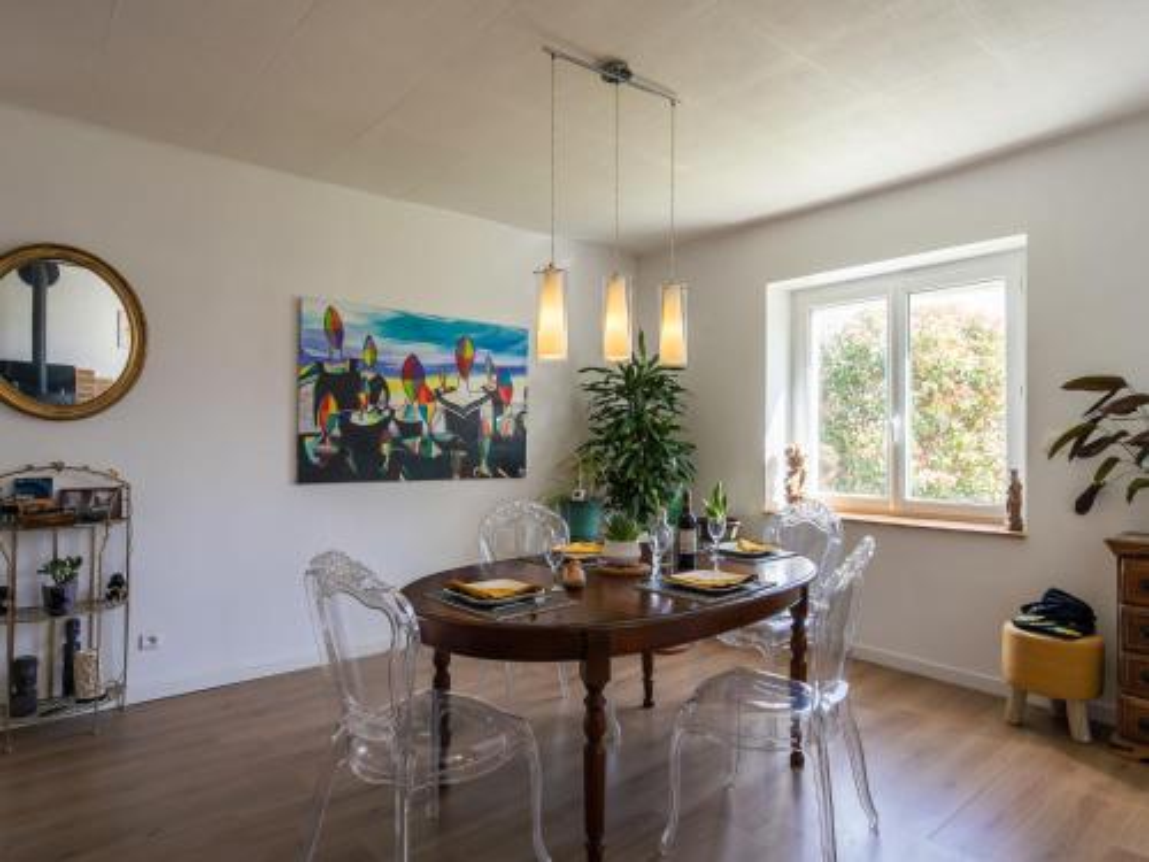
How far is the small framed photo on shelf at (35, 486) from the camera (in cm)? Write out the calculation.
Edge pixels: (11, 488), (53, 488)
Actual size ≈ 18.0 cm
Apparent size = 53 − 11 = 42 px
Focal length ≈ 680 px
Distance from the camera = focal length × actual size / apparent size = 680 × 18.0 / 42 = 291.4 cm
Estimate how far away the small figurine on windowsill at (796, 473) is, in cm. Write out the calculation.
Edge pixels: (796, 444), (794, 503)
Actual size ≈ 38.1 cm
Apparent size = √((796 − 794)² + (503 − 444)²) = 59 px
Distance from the camera = focal length × actual size / apparent size = 680 × 38.1 / 59 = 439.1 cm
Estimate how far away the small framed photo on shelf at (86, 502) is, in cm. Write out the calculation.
Edge pixels: (56, 503), (124, 501)
Actual size ≈ 30.2 cm
Apparent size = √((124 − 56)² + (503 − 501)²) = 68 px
Distance from the camera = focal length × actual size / apparent size = 680 × 30.2 / 68 = 302.0 cm
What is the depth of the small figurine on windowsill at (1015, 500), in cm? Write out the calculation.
Edge pixels: (1013, 468), (1015, 533)
Actual size ≈ 32.2 cm
Apparent size = √((1015 − 1013)² + (533 − 468)²) = 65 px
Distance from the camera = focal length × actual size / apparent size = 680 × 32.2 / 65 = 336.9 cm
